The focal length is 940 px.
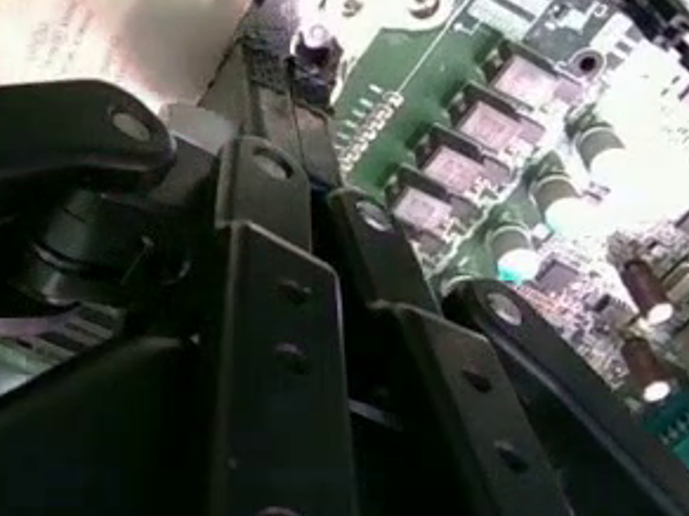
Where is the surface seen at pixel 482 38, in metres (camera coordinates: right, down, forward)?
(0.024, -0.038, 0.166)

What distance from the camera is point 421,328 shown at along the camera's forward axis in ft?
0.334

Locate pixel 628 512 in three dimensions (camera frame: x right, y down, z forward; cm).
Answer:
(2.9, 2.6, 10.6)

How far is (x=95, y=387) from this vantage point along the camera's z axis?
0.256 ft

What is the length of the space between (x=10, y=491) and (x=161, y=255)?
47 mm

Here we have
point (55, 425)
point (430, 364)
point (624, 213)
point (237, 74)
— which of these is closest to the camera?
point (55, 425)

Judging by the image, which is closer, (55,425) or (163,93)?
(55,425)

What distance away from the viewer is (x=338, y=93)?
0.530 feet

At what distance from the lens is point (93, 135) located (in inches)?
4.01

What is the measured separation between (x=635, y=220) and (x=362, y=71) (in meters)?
0.064

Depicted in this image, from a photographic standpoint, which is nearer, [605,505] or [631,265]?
[605,505]

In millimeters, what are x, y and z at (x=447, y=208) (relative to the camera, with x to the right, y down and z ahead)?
(19, -10, 181)

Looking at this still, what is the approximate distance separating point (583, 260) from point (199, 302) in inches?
4.84

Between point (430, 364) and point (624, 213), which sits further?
point (624, 213)

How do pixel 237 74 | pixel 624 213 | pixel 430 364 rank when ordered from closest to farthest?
pixel 430 364 < pixel 237 74 < pixel 624 213

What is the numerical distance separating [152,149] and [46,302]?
21 millimetres

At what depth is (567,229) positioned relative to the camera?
7.21 inches

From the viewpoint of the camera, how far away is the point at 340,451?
0.077m

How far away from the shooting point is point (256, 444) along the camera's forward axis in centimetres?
7.2

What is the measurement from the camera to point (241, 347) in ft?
0.265

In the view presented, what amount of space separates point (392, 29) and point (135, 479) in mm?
109

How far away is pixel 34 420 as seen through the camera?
0.072 meters
